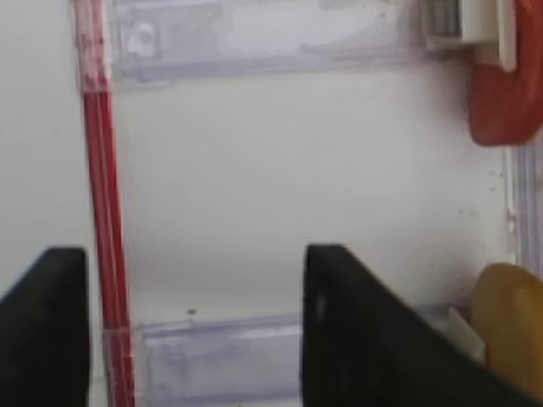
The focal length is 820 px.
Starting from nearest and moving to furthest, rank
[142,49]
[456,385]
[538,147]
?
[456,385] < [142,49] < [538,147]

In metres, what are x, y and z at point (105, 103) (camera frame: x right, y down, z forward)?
(-0.065, -0.039, 0.316)

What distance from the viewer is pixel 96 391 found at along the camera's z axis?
0.34 metres

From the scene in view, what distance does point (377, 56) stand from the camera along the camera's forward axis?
0.32m

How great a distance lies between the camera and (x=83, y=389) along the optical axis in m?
0.12

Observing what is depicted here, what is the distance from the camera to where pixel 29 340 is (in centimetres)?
8.8

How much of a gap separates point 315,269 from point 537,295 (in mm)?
181

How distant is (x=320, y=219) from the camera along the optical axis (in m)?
0.34

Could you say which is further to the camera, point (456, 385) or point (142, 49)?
point (142, 49)

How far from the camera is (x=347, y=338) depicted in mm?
97

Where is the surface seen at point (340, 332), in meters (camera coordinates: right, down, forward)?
(0.008, 0.015, 0.100)

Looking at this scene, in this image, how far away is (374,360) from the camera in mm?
89

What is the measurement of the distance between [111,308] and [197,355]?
0.04 metres

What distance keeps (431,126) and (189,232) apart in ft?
0.34

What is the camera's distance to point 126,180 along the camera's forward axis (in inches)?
12.76

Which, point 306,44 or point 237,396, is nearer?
point 306,44

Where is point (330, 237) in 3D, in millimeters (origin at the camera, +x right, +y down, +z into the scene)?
(23, 14, 338)

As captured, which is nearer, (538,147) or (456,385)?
(456,385)

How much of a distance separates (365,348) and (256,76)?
23.8 centimetres

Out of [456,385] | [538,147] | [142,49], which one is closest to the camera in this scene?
[456,385]

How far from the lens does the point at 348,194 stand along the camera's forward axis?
33.4cm

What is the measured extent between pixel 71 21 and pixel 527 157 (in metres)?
0.19
